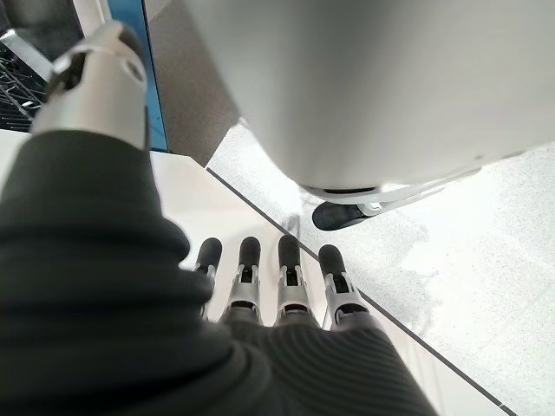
**What is the direct line distance between the surface at (x=176, y=14) and the surface at (x=157, y=23) (m)?**
0.054 m

**At what distance from the camera does the surface at (x=254, y=177) appear (m)?**
0.602 m

**Which one's nearer, the surface at (x=446, y=191) or the surface at (x=176, y=14)?**
the surface at (x=446, y=191)

